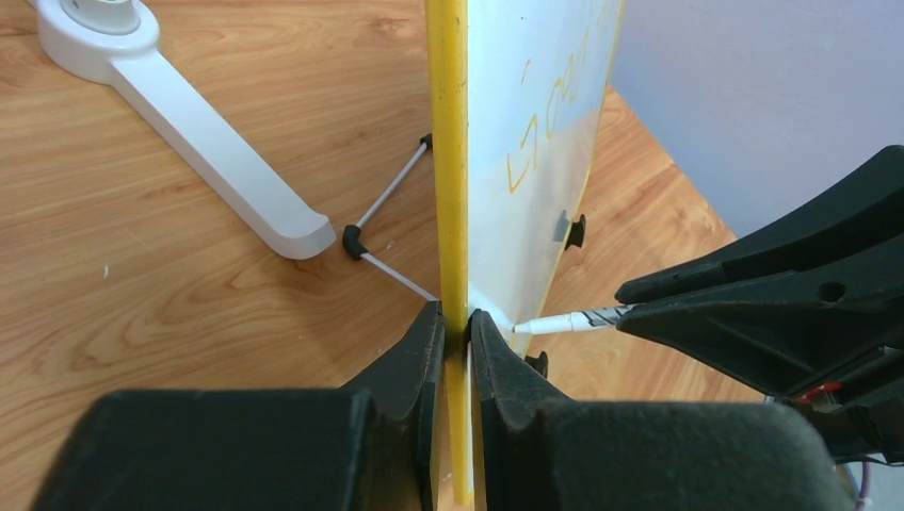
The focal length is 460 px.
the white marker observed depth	21.8 cm
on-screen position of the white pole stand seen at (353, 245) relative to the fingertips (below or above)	above
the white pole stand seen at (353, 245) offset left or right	7.3 cm left
